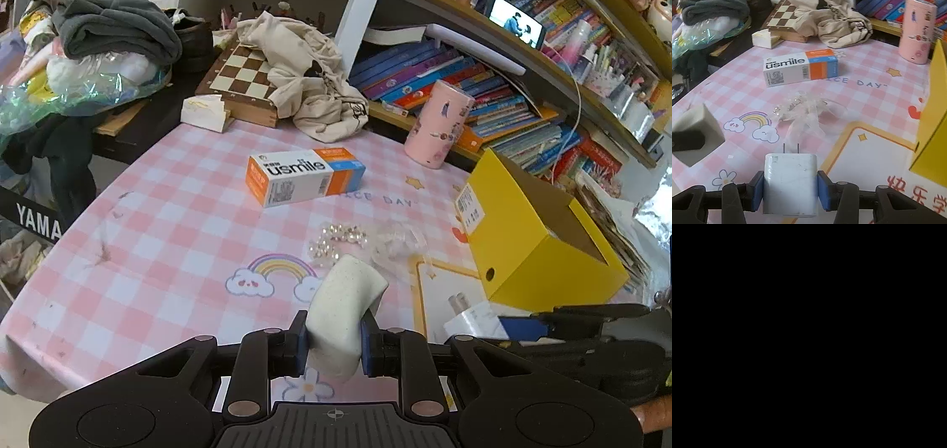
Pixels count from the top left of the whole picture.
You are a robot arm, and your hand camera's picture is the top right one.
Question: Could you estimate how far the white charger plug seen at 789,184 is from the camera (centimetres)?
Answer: 12.6 centimetres.

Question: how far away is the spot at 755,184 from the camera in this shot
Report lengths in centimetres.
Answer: 10.8 centimetres.

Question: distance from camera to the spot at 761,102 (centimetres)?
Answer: 34.6 centimetres.

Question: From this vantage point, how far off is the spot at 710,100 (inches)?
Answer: 14.3 inches.

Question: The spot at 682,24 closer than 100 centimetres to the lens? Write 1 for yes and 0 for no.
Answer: 1

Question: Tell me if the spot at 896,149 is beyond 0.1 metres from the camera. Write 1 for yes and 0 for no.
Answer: 1

